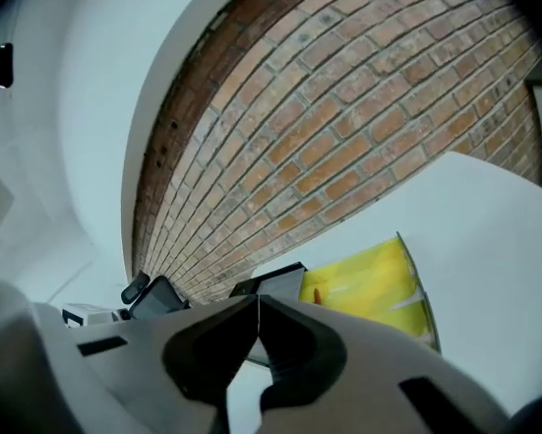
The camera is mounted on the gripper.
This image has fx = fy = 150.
Can you estimate how far the spot at pixel [379, 104] is from the spot at pixel [188, 278]? [cm] Answer: about 127.7 cm
farther from camera: the spot at pixel [310, 128] than the spot at pixel [310, 266]? Yes or no? Answer: no
How far are the spot at pixel [276, 235] and the spot at pixel [357, 147] from each other? [cm] Answer: about 36.9 cm
which one closer to camera, the spot at pixel [276, 235] or the spot at pixel [357, 147]? Answer: the spot at pixel [357, 147]
Say the depth of the spot at pixel [379, 104]. [cm] Answer: about 26.3 cm
